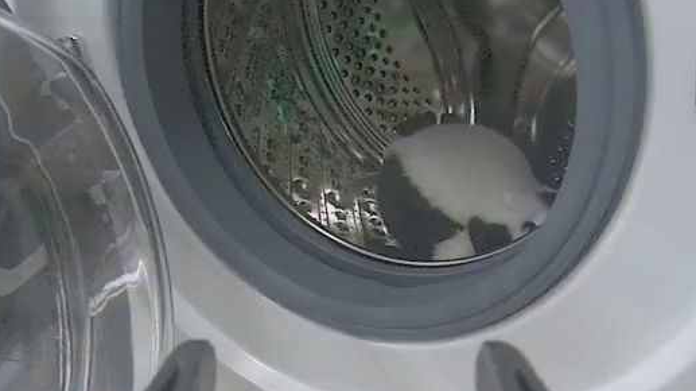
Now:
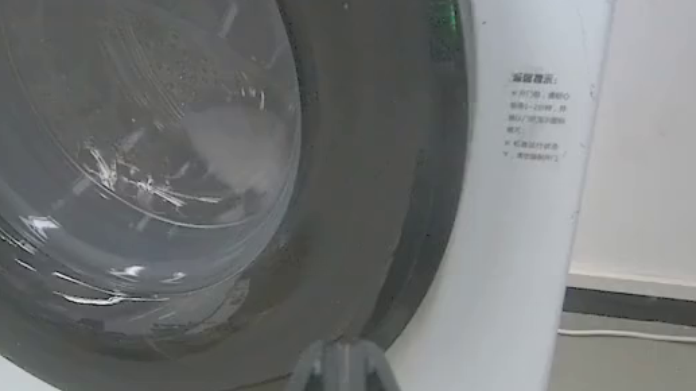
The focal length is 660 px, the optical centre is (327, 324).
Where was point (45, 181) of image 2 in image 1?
[261, 224]
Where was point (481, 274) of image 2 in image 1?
out of view
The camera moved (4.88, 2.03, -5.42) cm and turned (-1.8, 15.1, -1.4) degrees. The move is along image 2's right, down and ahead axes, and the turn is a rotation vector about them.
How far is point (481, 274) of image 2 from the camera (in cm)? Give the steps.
In image 1: out of view, so can't triangulate
Estimated depth ~ 40.7 cm
